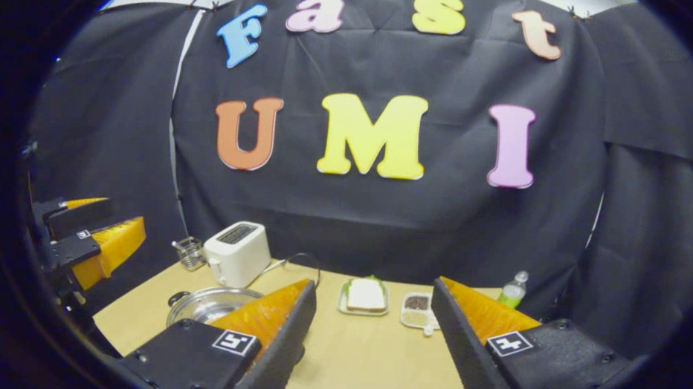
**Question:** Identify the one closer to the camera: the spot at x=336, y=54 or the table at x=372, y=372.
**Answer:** the table at x=372, y=372

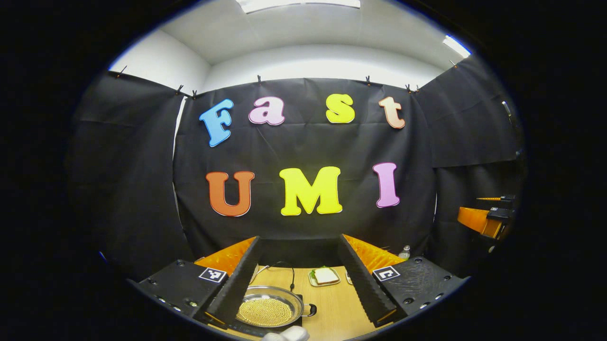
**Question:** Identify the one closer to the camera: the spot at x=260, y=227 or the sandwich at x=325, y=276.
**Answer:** the sandwich at x=325, y=276

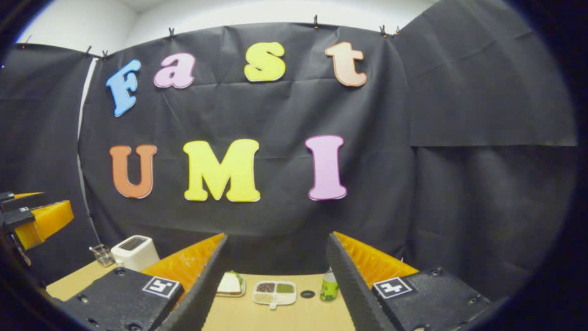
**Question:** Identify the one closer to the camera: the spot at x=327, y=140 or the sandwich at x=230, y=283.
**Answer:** the sandwich at x=230, y=283

